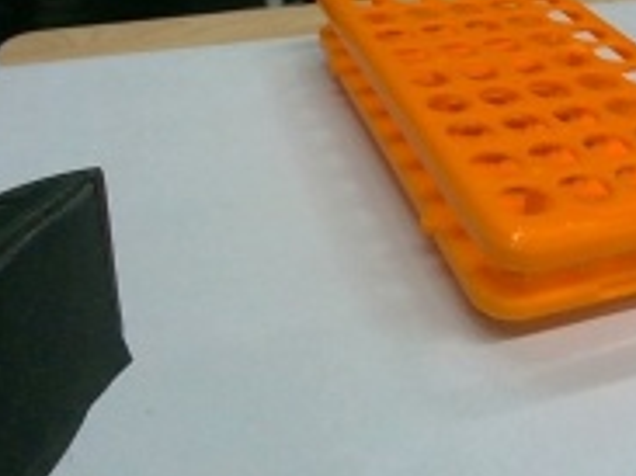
<question>Camera distance of the orange rack located at (554, 123)?
1: 171 mm
2: 278 mm
3: 453 mm</question>
<answer>2</answer>
<question>does the spot at (269, 387) exceed 430 mm in distance from the camera
1: No
2: Yes</question>
<answer>1</answer>
<question>So how much further back is the spot at (384, 39) than the spot at (203, 279), then?
1: 76 mm
2: 21 mm
3: 50 mm
4: 33 mm</question>
<answer>3</answer>
<question>Report the depth difference of the spot at (251, 130) with respect to the spot at (172, 418).
1: 79 mm
2: 131 mm</question>
<answer>2</answer>
<question>What depth would a depth sensor at the camera report for the spot at (443, 33)?
1: 346 mm
2: 39 mm
3: 167 mm
4: 81 mm</question>
<answer>1</answer>
<question>Camera-to-spot at (279, 182) range?
1: 337 mm
2: 228 mm</question>
<answer>1</answer>
